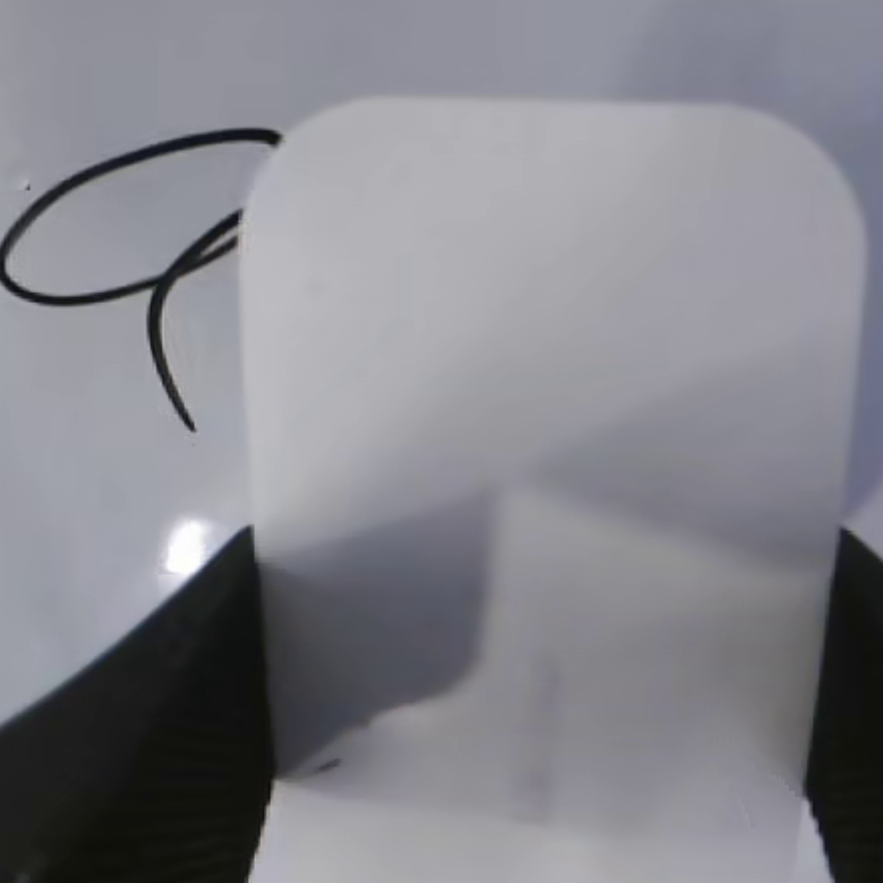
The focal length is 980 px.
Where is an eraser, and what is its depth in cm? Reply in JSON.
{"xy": [543, 415], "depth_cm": 9.7}
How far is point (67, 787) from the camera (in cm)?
6.9
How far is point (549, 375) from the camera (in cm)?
9.6
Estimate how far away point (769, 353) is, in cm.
9.5
